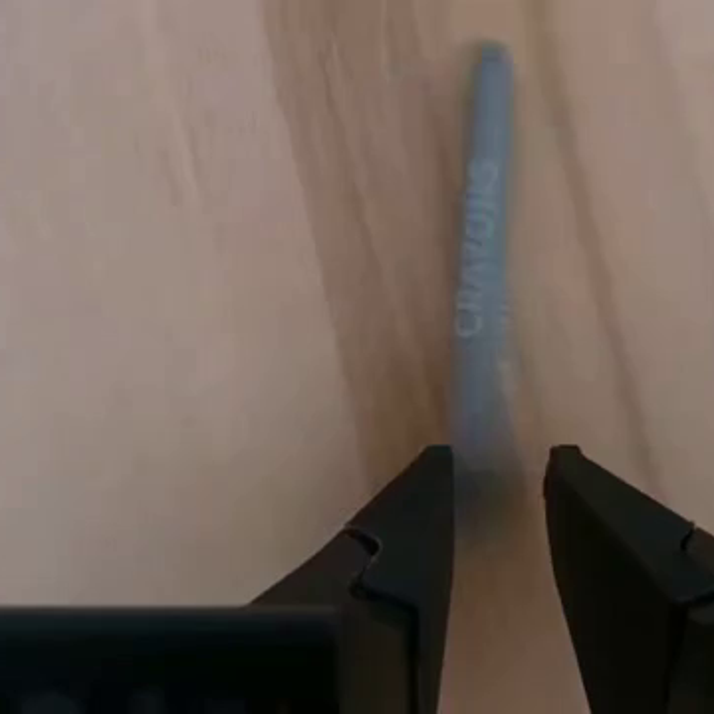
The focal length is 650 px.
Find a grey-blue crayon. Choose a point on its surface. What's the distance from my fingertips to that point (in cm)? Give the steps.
Where the fingertips would meet: at (507, 471), depth ≈ 10.9 cm
Grey-blue crayon: at (478, 417), depth ≈ 11.9 cm
Ahead = object depth − fingertip depth = 11.9 − 10.9 = 1.0 cm
Right of the fingertips ≈ -0.4 cm
Down from the fingertips ≈ -0.8 cm
Total distance = √(ahead² + right² + down²) = √(1.0² + (-0.4)² + (-0.8)²) = 1.3 cm
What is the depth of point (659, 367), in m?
0.121
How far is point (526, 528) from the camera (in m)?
0.119
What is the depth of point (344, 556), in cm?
6.7
